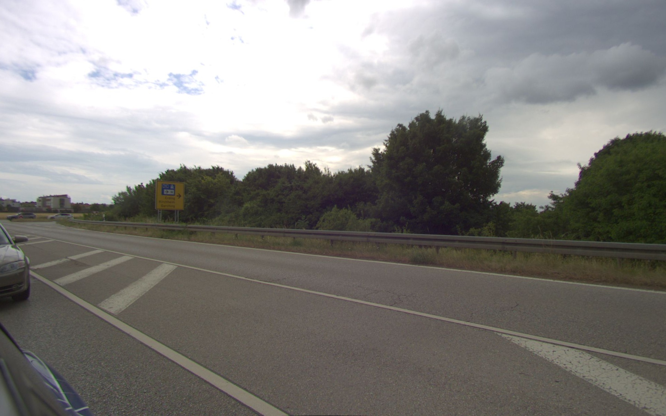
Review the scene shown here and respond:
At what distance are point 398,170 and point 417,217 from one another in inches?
132

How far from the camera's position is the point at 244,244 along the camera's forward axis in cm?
1449

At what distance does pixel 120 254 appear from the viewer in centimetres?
1243

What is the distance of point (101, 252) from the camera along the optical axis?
13.3 metres

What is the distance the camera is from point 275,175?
114 ft

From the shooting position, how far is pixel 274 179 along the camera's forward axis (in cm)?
3528

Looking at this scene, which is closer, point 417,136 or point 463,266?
point 463,266

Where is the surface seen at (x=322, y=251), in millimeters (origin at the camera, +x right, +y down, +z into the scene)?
(-169, 1463, 11646)

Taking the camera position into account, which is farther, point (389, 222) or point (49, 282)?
point (389, 222)

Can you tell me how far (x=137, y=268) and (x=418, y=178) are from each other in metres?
17.3

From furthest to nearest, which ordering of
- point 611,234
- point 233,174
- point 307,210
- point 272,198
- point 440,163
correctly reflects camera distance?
1. point 233,174
2. point 272,198
3. point 307,210
4. point 440,163
5. point 611,234

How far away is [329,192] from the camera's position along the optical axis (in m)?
26.1

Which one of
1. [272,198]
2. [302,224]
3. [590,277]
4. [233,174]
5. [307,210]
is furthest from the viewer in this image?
[233,174]

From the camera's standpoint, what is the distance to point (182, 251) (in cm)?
1311

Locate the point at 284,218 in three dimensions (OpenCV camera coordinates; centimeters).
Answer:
(-341, 86, 2703)

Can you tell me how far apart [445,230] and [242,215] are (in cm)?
1680

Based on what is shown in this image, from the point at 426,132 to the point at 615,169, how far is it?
436 inches

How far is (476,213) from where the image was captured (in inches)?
912

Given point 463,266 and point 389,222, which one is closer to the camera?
point 463,266

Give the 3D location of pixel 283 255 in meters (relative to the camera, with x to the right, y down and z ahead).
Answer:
(-1.47, 1.59, 11.59)

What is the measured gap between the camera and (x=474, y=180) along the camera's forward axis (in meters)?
20.2

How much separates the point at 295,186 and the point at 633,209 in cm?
2303

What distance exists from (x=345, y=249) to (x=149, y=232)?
15.5 metres
